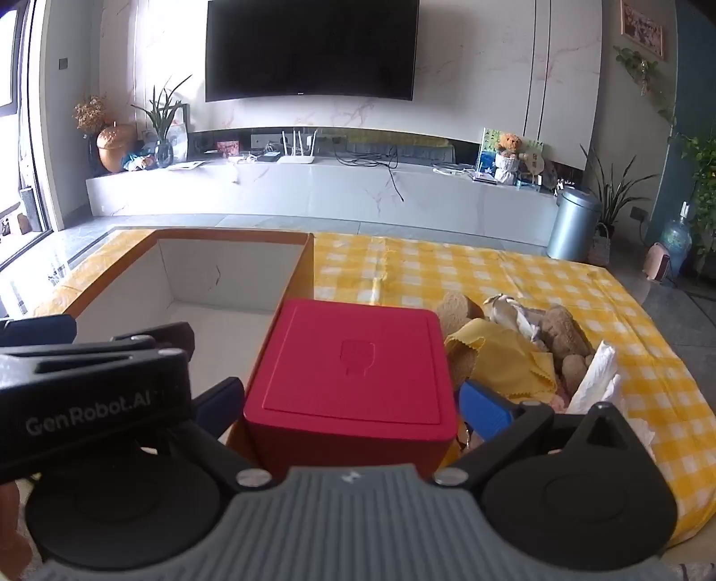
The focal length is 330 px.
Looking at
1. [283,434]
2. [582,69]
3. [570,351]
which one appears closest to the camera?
[283,434]

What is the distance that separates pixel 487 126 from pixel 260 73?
1.33 meters

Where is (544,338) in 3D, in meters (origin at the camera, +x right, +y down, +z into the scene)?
(0.222, 0.042, 0.345)

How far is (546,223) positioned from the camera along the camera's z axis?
1.67 m

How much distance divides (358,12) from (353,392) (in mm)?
1898

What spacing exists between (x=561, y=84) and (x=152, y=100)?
2.50 meters

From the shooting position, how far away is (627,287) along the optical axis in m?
1.43

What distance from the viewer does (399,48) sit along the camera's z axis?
136.5 cm

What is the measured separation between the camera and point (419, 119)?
1.68 metres

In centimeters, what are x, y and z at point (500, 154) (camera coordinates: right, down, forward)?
(82.4, -82.5, 162.4)

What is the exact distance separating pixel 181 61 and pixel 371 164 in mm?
1445

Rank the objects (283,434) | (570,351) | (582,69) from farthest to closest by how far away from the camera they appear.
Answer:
(582,69) → (570,351) → (283,434)

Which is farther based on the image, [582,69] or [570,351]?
[582,69]

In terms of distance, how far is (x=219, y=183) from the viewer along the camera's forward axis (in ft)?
5.74

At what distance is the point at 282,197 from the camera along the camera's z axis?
1.77 m

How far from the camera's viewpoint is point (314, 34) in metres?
1.36

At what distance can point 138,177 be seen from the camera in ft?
5.72

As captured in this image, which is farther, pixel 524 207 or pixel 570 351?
pixel 524 207

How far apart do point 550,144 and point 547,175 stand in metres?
0.21

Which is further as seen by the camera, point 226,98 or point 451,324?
point 226,98

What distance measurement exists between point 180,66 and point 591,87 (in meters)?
2.59

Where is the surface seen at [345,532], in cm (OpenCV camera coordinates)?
(-0.1, 3.6, 4.3)

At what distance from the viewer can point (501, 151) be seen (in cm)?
163.0
